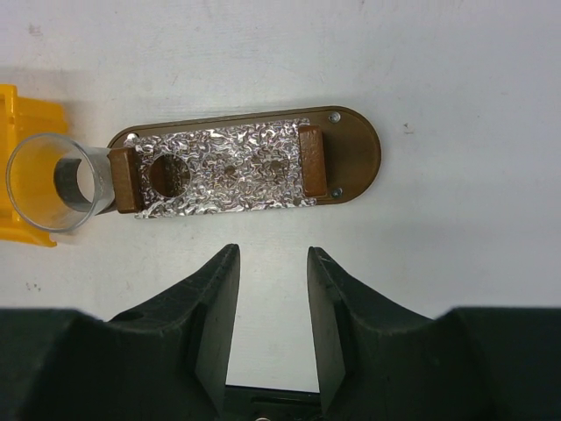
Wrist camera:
d(the spot at pixel (472, 51), the spot at pixel (360, 98)) (mm):
119
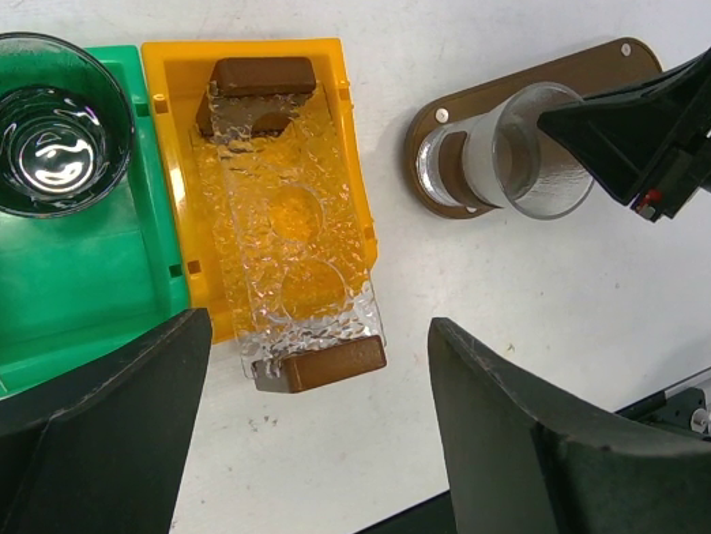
d(the spot at pixel (196, 46), the spot at pixel (478, 45)) (mm):
276
